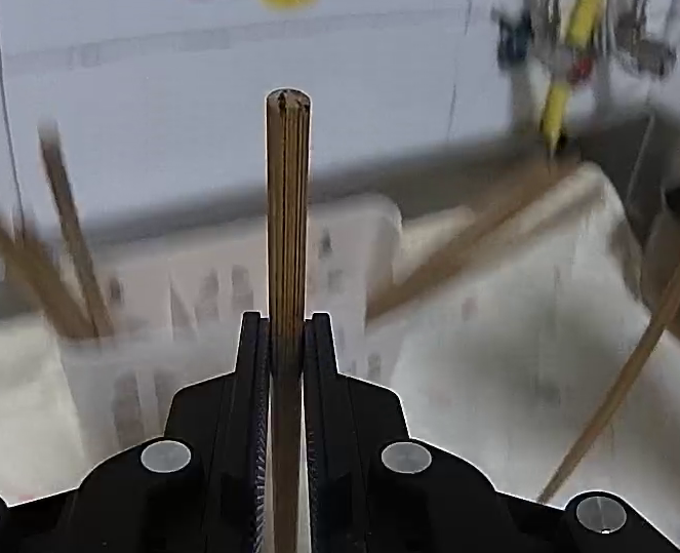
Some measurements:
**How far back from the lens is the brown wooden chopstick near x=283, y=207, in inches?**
4.1 in

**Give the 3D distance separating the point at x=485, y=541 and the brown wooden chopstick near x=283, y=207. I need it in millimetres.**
61 mm

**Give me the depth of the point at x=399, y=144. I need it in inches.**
18.9 in

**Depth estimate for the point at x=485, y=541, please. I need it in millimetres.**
72 mm

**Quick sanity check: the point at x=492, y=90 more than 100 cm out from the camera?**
no

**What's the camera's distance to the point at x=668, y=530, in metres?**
0.357 m

